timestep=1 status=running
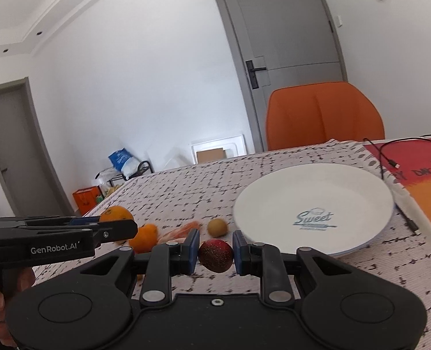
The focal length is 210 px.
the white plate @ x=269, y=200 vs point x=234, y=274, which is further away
The white plate @ x=269, y=200
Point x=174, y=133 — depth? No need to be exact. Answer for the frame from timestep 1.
1.9 m
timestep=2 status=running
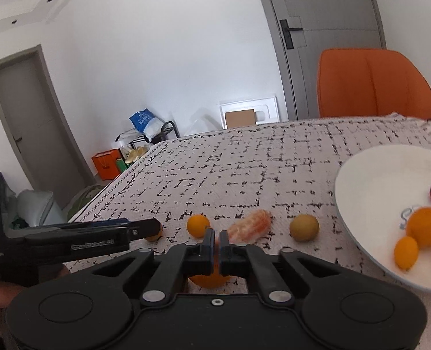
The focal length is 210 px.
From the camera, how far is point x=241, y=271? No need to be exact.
0.1 m
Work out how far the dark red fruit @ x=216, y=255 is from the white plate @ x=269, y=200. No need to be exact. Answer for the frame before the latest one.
0.2 m
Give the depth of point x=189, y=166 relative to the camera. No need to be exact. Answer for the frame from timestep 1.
0.6 m
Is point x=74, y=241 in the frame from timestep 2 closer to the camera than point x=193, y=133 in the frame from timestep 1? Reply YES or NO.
YES
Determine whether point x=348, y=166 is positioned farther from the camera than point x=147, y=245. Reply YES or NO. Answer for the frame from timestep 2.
NO
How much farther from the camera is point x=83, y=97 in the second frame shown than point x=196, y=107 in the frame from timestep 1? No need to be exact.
0.3 m
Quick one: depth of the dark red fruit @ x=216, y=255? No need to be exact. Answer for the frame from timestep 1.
0.1 m
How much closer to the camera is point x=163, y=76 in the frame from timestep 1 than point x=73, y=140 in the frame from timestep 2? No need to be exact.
0.5 m
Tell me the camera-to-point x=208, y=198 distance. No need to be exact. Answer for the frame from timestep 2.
0.3 m
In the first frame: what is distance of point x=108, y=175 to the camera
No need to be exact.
2.0 m
